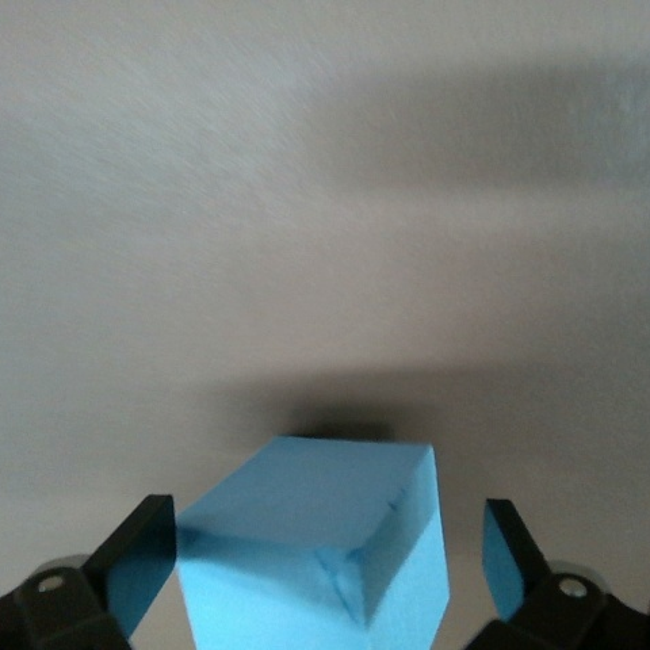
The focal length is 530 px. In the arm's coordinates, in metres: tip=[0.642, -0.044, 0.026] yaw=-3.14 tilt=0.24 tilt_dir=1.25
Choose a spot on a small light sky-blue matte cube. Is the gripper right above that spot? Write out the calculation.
Small light sky-blue matte cube: pixel (318, 549)
Going straight down, the gripper lands at: (330, 529)
Offset right in the image ≈ 0.003 m
Offset up in the image ≈ 0.022 m (measured in the arm's xy plane; from this camera angle, the point appears below the landing spot)
Image right, in the arm's axes = (cos(yaw), sin(yaw)) = (cos(-3.14), sin(-3.14)) = (-1.000, -0.002)
Image up, in the arm's axes = (-sin(yaw), cos(yaw)) = (0.002, -1.000)
Move = offset right × image right + offset up × image up = 0.003 × (-1.000, -0.002) + 0.022 × (0.002, -1.000) = (-0.003, -0.022) m
New position = tip + move = (0.642, -0.044) + (-0.003, -0.022) = (0.639, -0.066) m
Length of the move = √((-0.003)² + (-0.022)²) = 0.022 m
Lined up (within 0.02 m)? 0.022 ≥ 0.02, so no
